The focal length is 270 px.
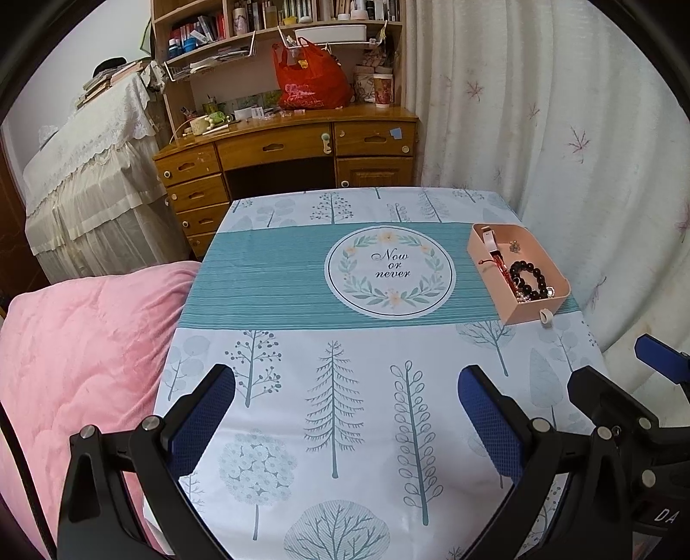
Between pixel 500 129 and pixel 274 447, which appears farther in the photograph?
pixel 500 129

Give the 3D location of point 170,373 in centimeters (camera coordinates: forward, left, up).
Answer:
(29.4, 23.5, -11.1)

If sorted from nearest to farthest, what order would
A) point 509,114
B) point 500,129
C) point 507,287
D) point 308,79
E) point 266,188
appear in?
point 507,287
point 509,114
point 500,129
point 308,79
point 266,188

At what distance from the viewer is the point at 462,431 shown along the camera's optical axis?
23.5 centimetres

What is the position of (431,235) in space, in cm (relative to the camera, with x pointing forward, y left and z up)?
(44.9, -15.7, 10.2)

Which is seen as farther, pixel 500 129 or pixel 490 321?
pixel 500 129

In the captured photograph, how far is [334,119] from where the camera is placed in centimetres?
86.2

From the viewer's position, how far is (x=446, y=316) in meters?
0.335

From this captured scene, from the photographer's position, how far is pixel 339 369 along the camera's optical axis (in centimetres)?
29.6

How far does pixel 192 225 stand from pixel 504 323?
1.363 meters

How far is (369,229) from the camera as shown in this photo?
466 mm

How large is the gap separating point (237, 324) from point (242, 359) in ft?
0.186

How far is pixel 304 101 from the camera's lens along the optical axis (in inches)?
36.57

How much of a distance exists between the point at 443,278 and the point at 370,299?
0.120 m

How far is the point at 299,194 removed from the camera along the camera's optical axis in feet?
1.855

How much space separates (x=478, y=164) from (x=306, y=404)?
2.540 feet

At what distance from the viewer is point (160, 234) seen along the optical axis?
110.1 cm

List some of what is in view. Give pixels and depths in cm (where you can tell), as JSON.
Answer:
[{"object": "tree-print cloth", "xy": [336, 387], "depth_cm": 28.2}, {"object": "wooden desk", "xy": [284, 150], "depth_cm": 94.8}, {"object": "pink drawer tray", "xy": [534, 310], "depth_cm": 29.6}, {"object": "black bead bracelet", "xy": [526, 278]}, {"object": "pink quilt", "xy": [77, 344]}]
